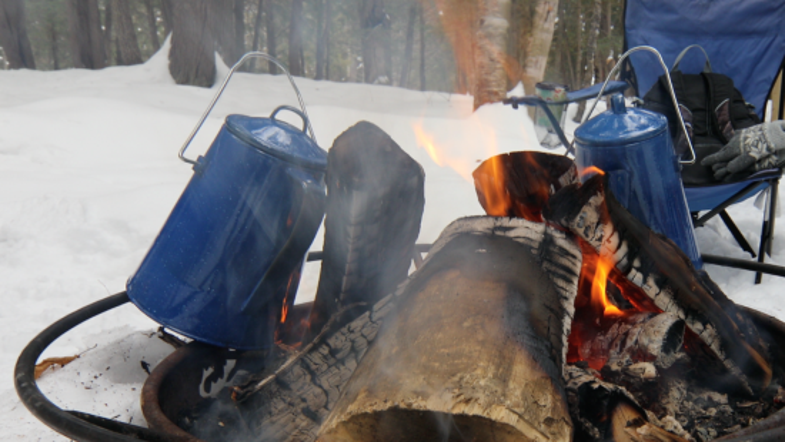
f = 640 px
In the real world, how wide is the backpack? Round it. Around 31 cm, I'd say.
Along whichever side is longest, how long is the blue enamel kettle at pixel [236, 233]? Round it. That's around 26 cm.
what depth is the burning log at pixel [664, 278] at
Round it. Around 56 cm.
Quick one: depth of the backpack? Round it. About 143 cm from the camera.
